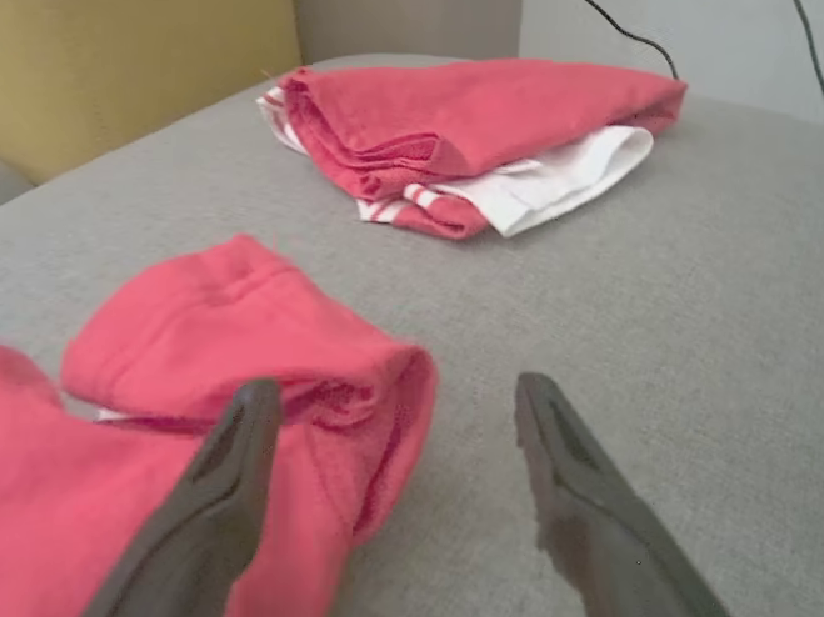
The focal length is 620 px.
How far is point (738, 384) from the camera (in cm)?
22.7
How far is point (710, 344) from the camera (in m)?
0.241
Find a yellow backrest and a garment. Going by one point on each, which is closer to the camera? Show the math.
Yellow backrest: pixel (28, 6), depth ≈ 46.0 cm
Garment: pixel (468, 144), depth ≈ 31.3 cm
Compare the depths: 31.3 < 46.0
Closer: garment
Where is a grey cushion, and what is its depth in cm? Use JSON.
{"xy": [723, 304], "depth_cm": 25.9}
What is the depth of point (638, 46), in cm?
78.8
